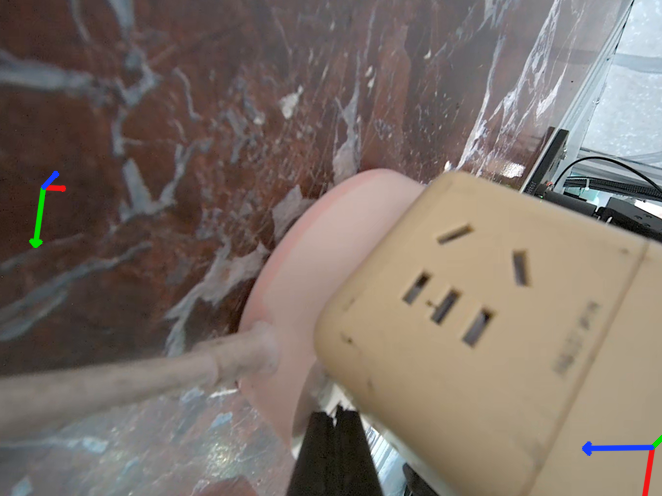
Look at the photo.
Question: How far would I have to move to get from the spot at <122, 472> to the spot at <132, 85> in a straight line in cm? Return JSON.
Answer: {"answer_cm": 9.2}

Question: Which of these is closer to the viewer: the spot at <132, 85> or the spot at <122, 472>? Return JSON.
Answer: {"answer": "spot at <132, 85>"}

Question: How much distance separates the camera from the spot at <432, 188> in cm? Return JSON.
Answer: {"answer_cm": 8.9}

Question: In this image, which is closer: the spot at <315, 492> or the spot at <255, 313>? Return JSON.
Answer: {"answer": "spot at <315, 492>"}

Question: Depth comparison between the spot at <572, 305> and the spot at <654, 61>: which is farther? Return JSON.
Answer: {"answer": "spot at <654, 61>"}

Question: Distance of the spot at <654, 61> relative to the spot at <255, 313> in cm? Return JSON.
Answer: {"answer_cm": 67.9}

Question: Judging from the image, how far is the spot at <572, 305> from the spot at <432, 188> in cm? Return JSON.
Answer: {"answer_cm": 4.1}

